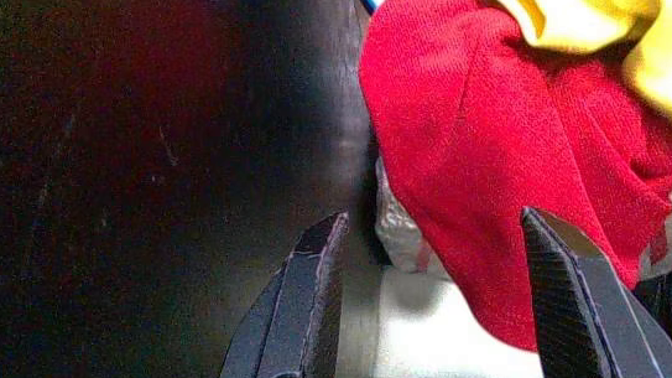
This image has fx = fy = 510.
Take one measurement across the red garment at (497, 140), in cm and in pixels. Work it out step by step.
True span ≈ 13.9 cm
Endpoints: (367, 30), (638, 259)
Span in pixels = √((638 - 367)² + (259 - 30)²) = 355 px
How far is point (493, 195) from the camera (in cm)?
18.5
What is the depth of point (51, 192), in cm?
9.3
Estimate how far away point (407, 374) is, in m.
0.67
